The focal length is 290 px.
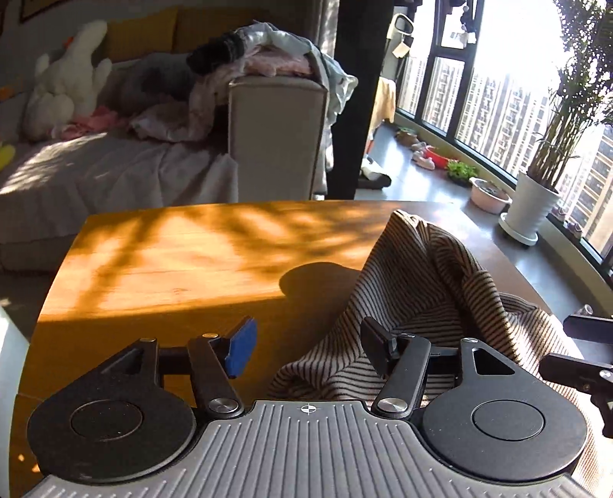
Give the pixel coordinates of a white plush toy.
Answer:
(65, 77)

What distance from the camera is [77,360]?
6.54 inches

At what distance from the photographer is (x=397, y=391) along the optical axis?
0.066 meters

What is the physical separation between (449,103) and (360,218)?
297.2 centimetres

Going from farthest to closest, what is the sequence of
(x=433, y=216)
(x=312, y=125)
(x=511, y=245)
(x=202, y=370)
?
(x=511, y=245), (x=312, y=125), (x=433, y=216), (x=202, y=370)

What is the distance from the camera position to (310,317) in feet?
0.799

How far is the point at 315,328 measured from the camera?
0.236 metres

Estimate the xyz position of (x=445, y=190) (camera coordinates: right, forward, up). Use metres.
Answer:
(1.032, 1.928, 0.466)

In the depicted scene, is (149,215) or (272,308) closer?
(272,308)

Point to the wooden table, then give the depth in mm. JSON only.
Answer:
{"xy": [172, 268], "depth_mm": 266}

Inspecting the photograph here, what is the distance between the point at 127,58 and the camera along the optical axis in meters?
0.911

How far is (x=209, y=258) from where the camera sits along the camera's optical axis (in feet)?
0.935

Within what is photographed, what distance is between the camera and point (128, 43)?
2.867ft

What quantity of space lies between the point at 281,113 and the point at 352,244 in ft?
1.544

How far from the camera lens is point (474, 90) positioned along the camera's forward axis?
2.083m

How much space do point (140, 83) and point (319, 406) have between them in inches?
50.89

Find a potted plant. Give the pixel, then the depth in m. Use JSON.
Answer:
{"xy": [533, 207], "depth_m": 1.324}

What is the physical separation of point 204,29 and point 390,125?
9.482 feet

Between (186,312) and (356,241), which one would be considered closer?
(186,312)

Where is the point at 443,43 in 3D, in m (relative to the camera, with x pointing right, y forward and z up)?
(1.503, 2.266, 2.321)

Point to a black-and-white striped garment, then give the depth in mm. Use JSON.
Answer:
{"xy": [422, 291], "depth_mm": 218}
